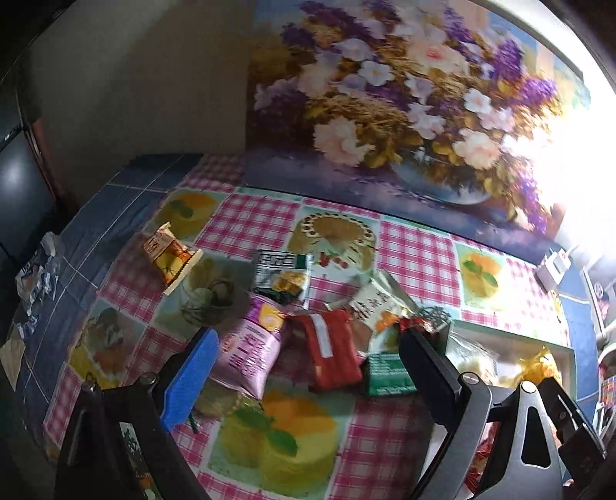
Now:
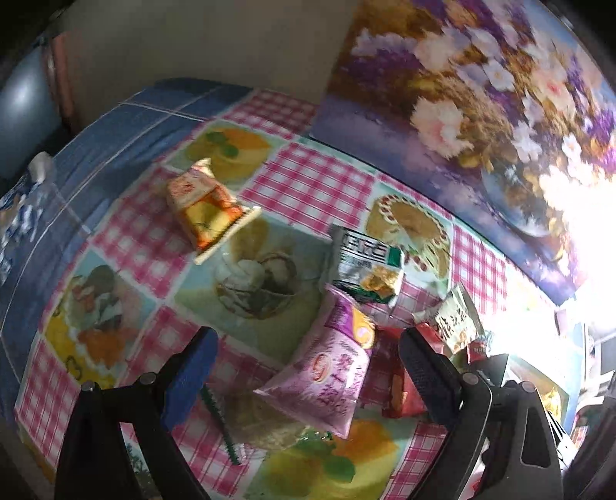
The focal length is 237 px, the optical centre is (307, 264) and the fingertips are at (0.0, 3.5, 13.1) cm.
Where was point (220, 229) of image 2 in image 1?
[177, 269]
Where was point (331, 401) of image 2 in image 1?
[239, 366]
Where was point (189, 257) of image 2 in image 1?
[163, 293]
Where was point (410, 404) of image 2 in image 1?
[329, 378]
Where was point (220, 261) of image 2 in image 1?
[182, 291]
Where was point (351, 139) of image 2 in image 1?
[275, 178]
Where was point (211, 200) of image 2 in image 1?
[170, 251]
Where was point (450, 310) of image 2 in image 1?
[368, 294]
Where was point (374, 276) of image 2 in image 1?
[282, 279]
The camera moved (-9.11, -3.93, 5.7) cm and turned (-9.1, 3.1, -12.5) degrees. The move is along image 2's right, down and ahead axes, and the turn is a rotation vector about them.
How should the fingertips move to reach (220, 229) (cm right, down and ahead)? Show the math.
Match in image 1: (177, 269)
Lens distortion: too large to triangulate
Depth by eye ≈ 18.3 cm
Right of the camera ≈ -7.1 cm
Down from the camera ≈ -2.8 cm
Offset = (right, down, depth) - fingertips = (-7.1, -2.8, 18.3) - (0.0, 3.5, 13.1) = (-7.1, -6.3, 5.2) cm
Between the fingers? no
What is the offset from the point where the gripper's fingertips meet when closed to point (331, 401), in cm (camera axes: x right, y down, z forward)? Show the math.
Match in image 1: (239, 366)
Lens distortion: too large to triangulate
Depth by eye ≈ 11.9 cm
Right of the camera ≈ 1.4 cm
Down from the camera ≈ 7.9 cm
Offset = (right, down, depth) - fingertips = (1.4, 7.9, 11.9) - (0.0, 3.5, 13.1) = (1.4, 4.4, -1.2) cm
Between the fingers? no
